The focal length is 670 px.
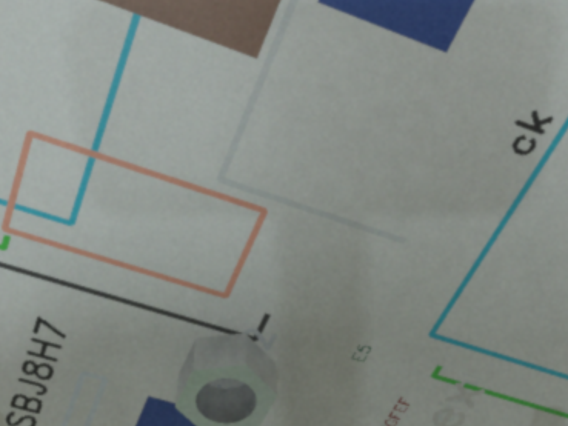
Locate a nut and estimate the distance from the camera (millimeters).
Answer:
(219, 402), 128 millimeters

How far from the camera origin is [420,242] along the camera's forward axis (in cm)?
11.7

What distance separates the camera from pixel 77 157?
0.344 ft

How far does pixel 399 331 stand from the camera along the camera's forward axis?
0.416ft

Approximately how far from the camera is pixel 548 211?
0.115 meters

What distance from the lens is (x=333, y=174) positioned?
109 millimetres

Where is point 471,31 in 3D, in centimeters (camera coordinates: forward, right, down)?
(9.9, 2.8, -2.7)

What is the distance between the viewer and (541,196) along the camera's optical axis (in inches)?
4.48

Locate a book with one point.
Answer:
(230,153)

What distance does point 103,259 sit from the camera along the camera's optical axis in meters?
0.115

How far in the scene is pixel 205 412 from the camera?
124 millimetres
